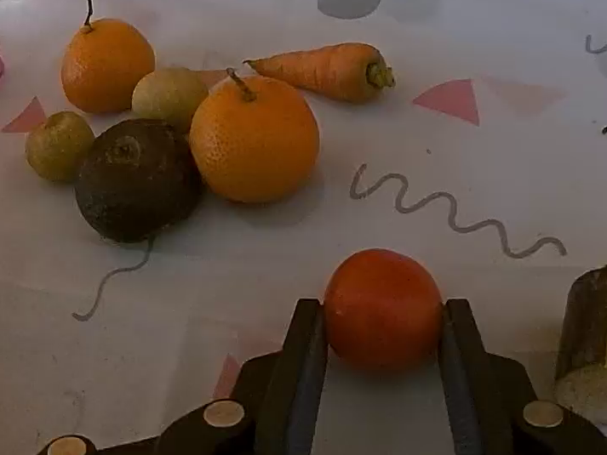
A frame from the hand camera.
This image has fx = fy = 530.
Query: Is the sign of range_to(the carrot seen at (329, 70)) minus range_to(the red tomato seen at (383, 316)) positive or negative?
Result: positive
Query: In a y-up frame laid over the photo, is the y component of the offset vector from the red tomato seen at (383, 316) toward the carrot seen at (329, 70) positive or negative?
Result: positive
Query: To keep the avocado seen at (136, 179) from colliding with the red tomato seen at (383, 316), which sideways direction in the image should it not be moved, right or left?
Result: right
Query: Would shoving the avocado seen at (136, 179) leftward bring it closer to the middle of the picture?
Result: no
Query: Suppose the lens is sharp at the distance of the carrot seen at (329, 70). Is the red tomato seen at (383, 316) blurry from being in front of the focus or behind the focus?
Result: in front of the focus
